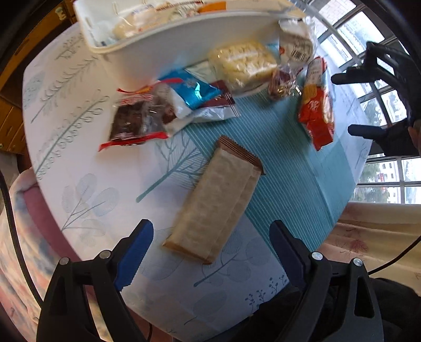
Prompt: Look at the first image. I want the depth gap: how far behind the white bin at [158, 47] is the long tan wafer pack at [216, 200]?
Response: ~5.6 centimeters

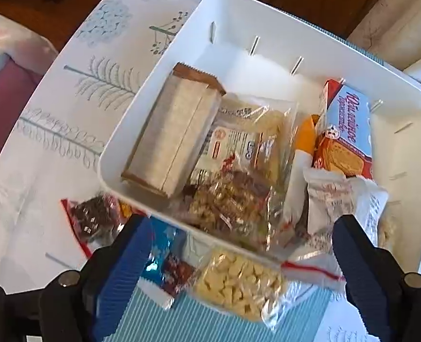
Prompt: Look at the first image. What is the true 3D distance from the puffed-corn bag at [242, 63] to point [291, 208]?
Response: ~19.2 centimeters

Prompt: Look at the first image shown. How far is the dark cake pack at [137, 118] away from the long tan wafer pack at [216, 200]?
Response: ~10.9 centimeters

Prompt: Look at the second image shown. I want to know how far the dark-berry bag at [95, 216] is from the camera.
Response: ~28.4 centimeters

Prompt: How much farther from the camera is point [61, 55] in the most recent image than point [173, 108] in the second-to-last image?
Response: 21.3 centimeters

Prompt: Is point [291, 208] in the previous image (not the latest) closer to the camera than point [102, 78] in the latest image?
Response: Yes

